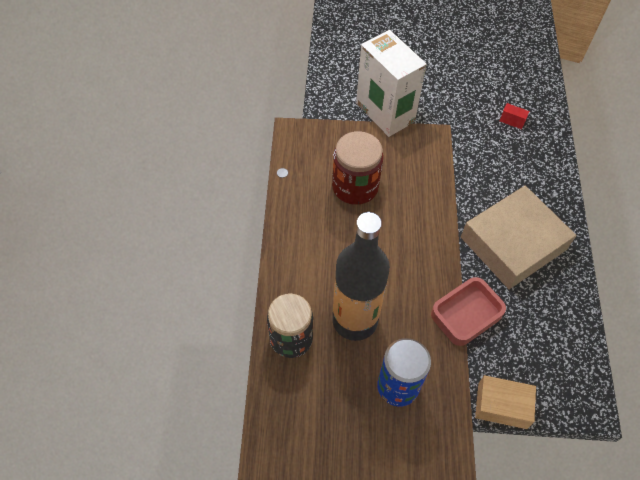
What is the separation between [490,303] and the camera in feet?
3.67

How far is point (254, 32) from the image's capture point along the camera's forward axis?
2749mm

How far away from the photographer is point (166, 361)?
79.55 inches

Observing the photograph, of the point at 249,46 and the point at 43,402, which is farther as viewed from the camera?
the point at 249,46

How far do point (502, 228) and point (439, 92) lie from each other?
0.37 m

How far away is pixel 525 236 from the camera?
1133 mm

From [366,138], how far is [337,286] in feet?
1.02

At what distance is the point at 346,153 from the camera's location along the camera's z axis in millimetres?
1136

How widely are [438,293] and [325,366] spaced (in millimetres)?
232

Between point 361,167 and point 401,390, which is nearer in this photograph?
point 401,390

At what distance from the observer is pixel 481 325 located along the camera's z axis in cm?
107.4

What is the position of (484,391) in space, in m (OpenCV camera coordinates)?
(0.248, 0.229, 1.006)

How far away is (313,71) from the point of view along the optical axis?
4.562ft

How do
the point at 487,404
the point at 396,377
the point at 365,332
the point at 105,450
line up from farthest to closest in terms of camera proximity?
the point at 105,450
the point at 365,332
the point at 487,404
the point at 396,377

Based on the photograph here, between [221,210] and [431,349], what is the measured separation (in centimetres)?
135.8

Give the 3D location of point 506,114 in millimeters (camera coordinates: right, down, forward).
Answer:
(365, -246, 1305)

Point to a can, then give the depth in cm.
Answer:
(403,371), 93.1 cm

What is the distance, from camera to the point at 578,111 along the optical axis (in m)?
2.55
